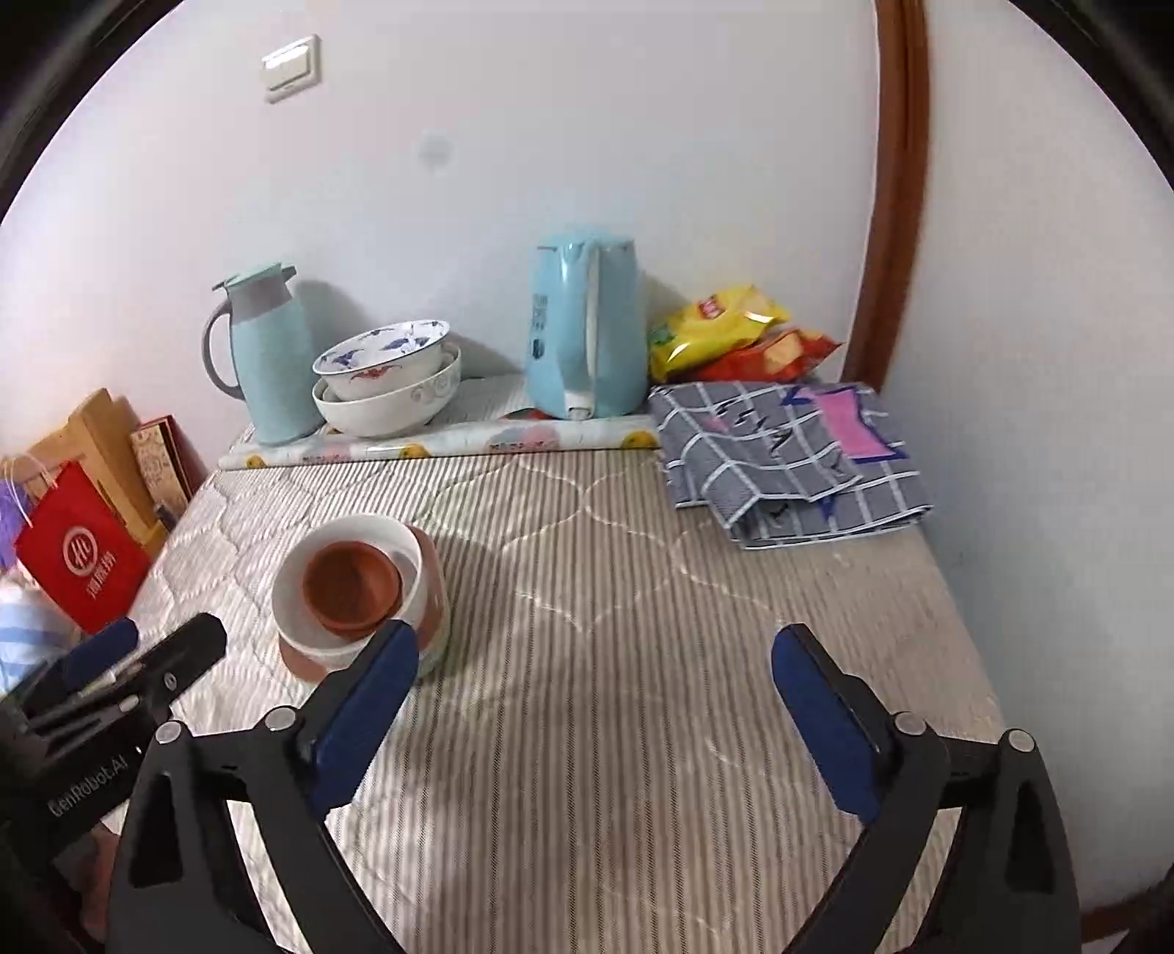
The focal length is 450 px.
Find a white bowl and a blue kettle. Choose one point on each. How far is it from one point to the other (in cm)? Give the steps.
White bowl: pixel (393, 362), depth ≈ 43.0 cm
Blue kettle: pixel (588, 339), depth ≈ 41.0 cm
Gap in the image plane ≈ 20.8 cm
Depth gap = 43.0 − 41.0 = 2.0 cm
Total distance = √(gap in the image plane² + depth gap²) = √(20.8² + 2.0²) = 20.9 cm
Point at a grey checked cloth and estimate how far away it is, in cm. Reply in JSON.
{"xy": [756, 452], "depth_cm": 40.7}
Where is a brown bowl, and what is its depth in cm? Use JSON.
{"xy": [352, 584], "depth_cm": 29.3}
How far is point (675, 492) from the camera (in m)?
0.415
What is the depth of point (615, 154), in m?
0.435
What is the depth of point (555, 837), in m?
0.218
